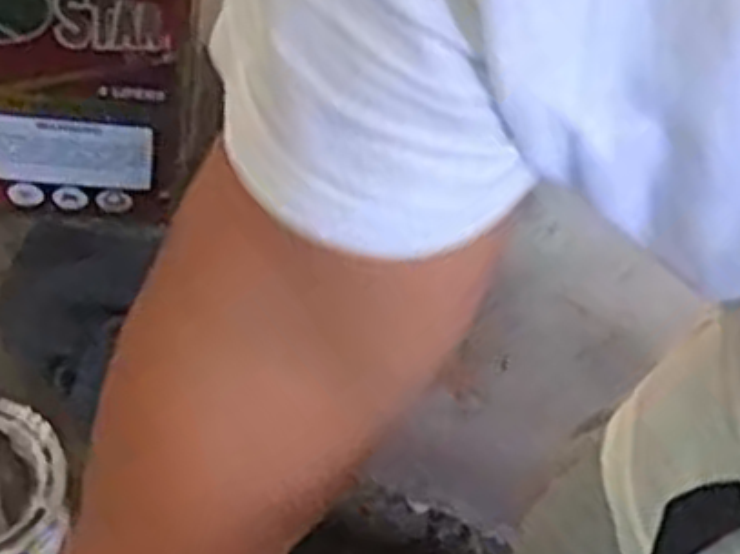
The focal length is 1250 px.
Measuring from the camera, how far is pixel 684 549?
49.4cm

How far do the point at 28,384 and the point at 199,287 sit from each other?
45.3 cm

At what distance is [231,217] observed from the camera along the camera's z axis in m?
0.353

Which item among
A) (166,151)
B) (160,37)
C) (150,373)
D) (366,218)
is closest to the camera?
(366,218)

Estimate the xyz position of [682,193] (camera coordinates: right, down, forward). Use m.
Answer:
(0.073, -0.020, 0.302)

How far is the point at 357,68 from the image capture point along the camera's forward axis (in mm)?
289

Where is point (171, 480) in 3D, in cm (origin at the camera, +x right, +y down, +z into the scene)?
(-6.3, 6.5, 39.5)

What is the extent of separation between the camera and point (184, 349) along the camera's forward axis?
0.373 m

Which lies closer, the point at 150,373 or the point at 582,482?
the point at 150,373

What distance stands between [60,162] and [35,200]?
4.7cm

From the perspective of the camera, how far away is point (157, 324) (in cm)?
37.4

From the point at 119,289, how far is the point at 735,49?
2.066 feet

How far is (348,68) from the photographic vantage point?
0.289m

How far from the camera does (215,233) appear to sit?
1.171ft

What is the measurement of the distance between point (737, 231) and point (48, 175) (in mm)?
641

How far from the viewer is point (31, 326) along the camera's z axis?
81.2cm

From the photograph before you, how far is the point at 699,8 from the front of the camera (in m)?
0.258

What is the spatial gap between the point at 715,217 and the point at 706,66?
0.161ft

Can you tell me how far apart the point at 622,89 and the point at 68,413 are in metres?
0.558

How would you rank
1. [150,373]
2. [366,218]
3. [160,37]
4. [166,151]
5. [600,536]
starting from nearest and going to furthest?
[366,218], [150,373], [600,536], [160,37], [166,151]

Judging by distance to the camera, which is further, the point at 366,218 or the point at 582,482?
the point at 582,482

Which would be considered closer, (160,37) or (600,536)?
(600,536)

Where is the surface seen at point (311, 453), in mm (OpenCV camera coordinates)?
(-19, 56, 397)
